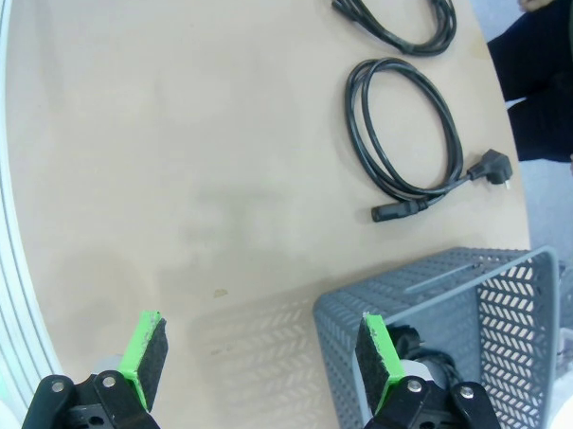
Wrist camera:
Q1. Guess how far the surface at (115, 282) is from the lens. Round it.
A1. 29 cm

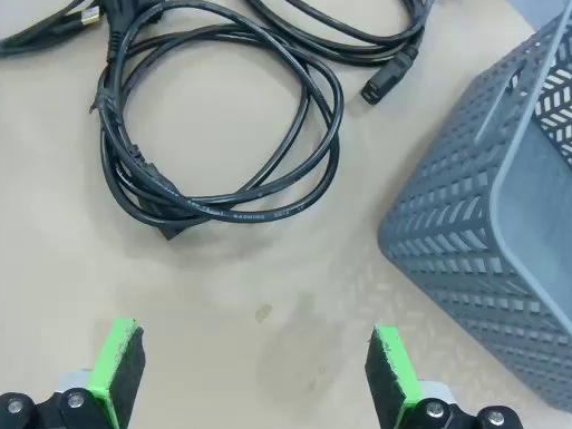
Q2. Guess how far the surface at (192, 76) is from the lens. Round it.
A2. 26 cm

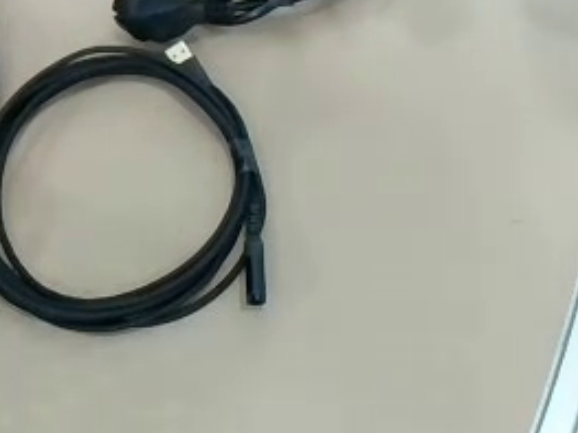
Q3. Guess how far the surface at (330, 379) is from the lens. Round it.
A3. 40 cm

